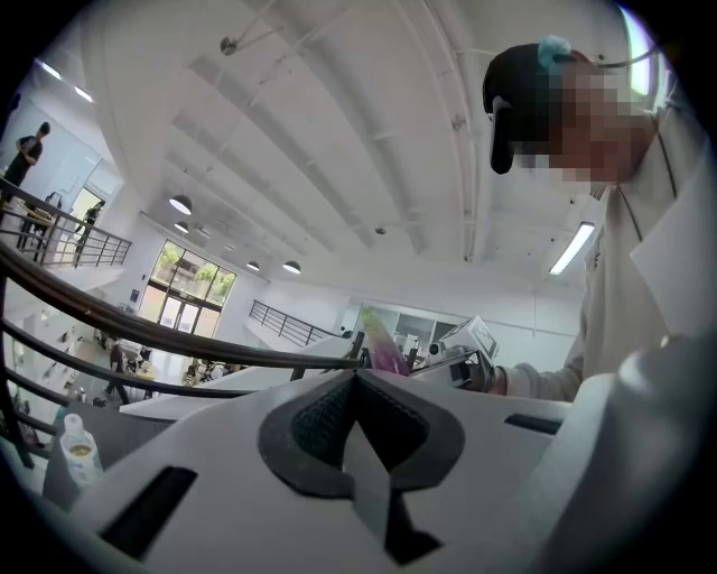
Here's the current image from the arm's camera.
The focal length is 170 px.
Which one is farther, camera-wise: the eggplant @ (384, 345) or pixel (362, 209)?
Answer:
Probably pixel (362, 209).
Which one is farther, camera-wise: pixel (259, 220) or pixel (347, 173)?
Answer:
Probably pixel (259, 220).
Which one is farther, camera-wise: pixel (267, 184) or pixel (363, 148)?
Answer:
Probably pixel (267, 184).
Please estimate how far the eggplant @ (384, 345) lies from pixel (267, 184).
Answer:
15.7 feet
